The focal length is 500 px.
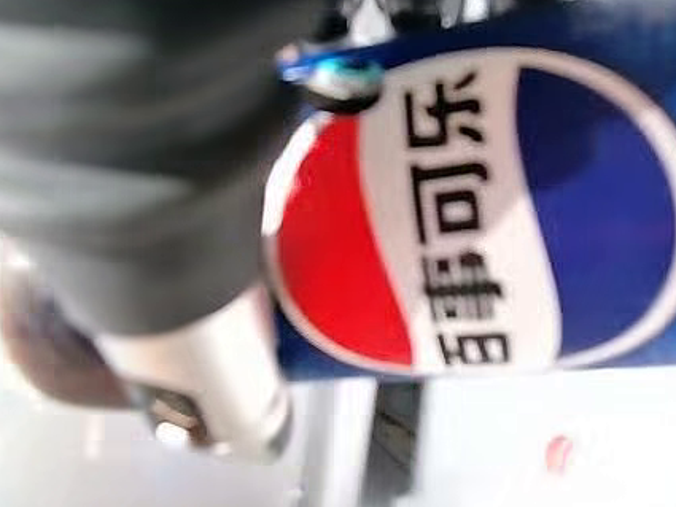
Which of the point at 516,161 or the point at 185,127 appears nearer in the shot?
the point at 185,127

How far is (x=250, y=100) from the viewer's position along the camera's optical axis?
0.199 ft

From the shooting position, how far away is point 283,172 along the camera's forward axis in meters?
0.087

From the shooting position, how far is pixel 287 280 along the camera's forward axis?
0.091 metres

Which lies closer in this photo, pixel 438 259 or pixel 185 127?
pixel 185 127

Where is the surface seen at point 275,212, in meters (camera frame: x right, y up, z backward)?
(-0.011, 0.007, -0.088)

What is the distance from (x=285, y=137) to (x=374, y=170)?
0.072 feet

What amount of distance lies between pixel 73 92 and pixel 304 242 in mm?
42

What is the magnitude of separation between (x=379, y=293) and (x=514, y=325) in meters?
0.023

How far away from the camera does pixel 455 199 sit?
8.2 centimetres

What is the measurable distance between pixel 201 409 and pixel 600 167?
7.4cm

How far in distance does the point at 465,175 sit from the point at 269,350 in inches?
1.75

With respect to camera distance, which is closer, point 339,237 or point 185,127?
point 185,127

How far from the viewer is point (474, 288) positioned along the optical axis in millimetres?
82

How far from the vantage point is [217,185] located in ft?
0.205

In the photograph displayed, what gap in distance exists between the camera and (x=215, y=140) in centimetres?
6.0

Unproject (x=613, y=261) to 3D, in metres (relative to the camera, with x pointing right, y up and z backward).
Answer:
(0.040, -0.001, -0.073)

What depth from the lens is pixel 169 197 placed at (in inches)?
2.46

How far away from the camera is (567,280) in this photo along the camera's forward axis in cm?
7.6

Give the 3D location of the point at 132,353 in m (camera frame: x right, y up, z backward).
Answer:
(-0.031, -0.015, -0.075)
